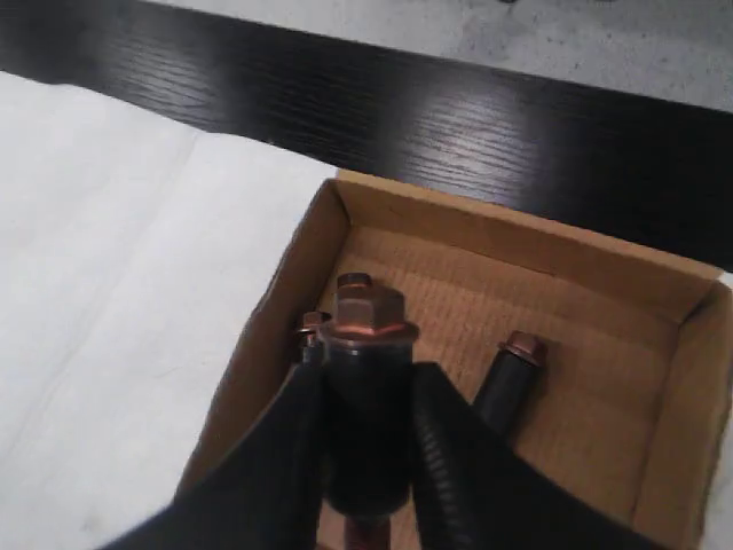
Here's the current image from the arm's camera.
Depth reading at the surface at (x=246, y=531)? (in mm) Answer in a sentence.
The depth of the surface at (x=246, y=531) is 62 millimeters.

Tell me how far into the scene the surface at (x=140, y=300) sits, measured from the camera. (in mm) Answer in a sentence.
In camera coordinates, the surface at (x=140, y=300) has a depth of 307 millimeters.

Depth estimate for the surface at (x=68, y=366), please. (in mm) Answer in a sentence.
Relative to the camera, the surface at (x=68, y=366) sits at a depth of 300 millimeters.

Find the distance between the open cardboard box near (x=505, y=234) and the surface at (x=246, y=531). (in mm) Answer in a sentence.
The estimated distance from the surface at (x=246, y=531) to the open cardboard box near (x=505, y=234) is 204 millimeters.

